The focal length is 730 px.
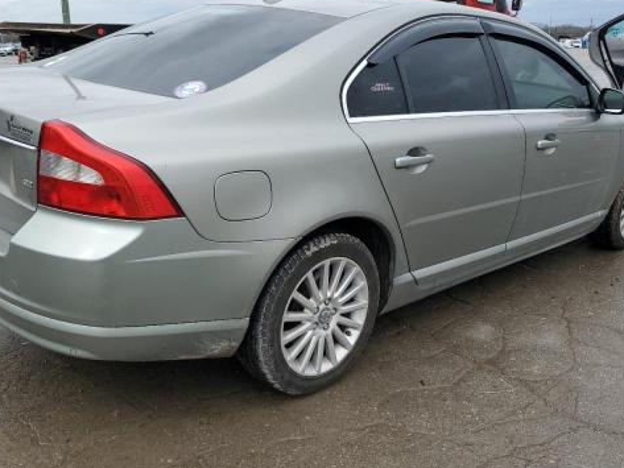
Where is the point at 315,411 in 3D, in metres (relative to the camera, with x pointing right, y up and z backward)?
(0.02, -0.71, -2.87)

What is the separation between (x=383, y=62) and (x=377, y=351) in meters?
1.32

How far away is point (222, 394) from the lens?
2.96 meters

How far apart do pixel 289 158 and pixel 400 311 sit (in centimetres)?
156

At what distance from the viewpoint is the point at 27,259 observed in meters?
2.34

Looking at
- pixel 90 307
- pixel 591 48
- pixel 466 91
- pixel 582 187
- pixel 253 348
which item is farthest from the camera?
pixel 591 48

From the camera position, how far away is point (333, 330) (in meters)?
2.97

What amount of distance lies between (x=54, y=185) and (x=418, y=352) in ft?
6.12

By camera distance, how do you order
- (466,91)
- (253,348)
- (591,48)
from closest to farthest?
(253,348), (466,91), (591,48)

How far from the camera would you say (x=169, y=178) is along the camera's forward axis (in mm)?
2302

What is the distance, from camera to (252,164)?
8.13ft

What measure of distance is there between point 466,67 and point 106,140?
187cm

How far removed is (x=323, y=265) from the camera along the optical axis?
282 cm

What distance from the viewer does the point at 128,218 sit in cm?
226

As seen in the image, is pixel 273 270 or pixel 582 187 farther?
pixel 582 187

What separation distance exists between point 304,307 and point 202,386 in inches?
22.9

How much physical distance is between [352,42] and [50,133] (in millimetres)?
1267

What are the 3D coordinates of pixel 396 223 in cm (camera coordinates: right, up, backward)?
(35, 4, -303)

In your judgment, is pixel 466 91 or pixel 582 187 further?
pixel 582 187

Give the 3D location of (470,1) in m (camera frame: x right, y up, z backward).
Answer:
(2.38, 3.48, -11.02)

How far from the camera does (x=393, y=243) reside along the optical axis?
10.1 feet

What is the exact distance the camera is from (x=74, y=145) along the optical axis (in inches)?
89.3
